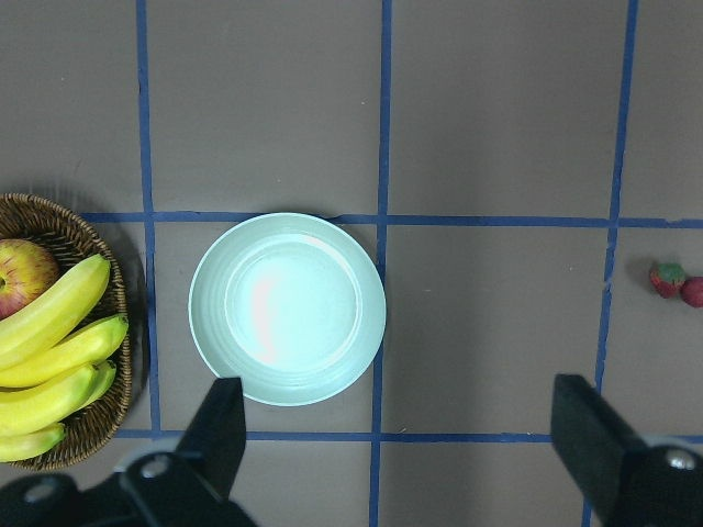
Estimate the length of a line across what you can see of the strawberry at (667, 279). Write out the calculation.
True size ≈ 3.5 cm
Edges: (667, 264), (667, 298)
Apparent size = 298 - 264 = 34 px
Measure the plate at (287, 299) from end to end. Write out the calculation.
True size ≈ 19.5 cm
Edges: (189, 309), (385, 309)
Apparent size = 385 - 189 = 196 px
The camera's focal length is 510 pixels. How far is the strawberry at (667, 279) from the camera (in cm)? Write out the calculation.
Distance = focal length × true size / apparent size = 510 × 3.5 / 34 = 52.5 cm
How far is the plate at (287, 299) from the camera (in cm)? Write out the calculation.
Distance = focal length × true size / apparent size = 510 × 19.5 / 196 = 50.7 cm
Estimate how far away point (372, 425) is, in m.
0.56
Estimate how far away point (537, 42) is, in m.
0.50
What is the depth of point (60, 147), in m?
0.51
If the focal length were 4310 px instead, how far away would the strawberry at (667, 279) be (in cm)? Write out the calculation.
Distance = focal length × true size / apparent size = 4310 × 3.5 / 34 = 443.7 cm
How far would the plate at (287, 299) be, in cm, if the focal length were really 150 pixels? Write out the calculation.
Distance = focal length × true size / apparent size = 150 × 19.5 / 196 = 14.9 cm
